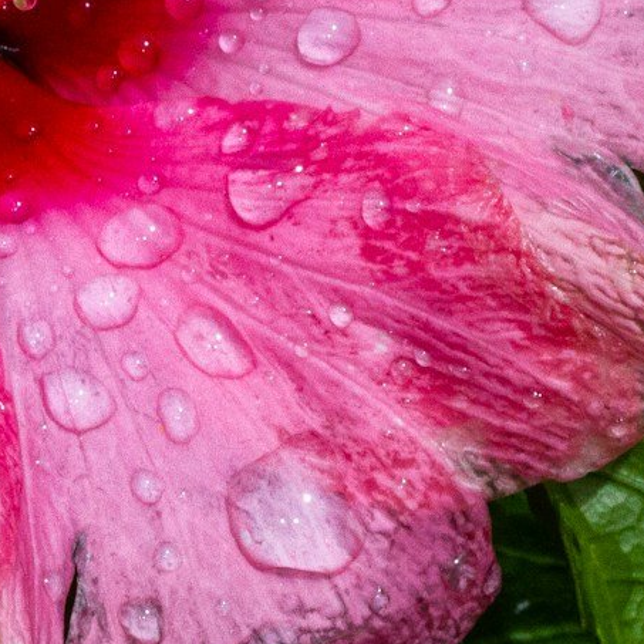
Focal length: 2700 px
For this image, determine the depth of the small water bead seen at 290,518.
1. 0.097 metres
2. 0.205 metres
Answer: 2.
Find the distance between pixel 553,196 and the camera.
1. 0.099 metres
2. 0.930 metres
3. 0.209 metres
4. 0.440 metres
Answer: 3.
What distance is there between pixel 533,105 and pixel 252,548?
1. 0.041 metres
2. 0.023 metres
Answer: 1.
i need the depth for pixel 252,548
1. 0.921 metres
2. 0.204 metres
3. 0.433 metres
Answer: 2.
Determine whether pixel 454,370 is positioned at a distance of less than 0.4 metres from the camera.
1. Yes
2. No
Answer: 1.
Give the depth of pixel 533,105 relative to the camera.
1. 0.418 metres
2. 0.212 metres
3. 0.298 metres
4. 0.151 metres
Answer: 2.
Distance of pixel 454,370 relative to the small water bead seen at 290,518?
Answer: 0.017 metres
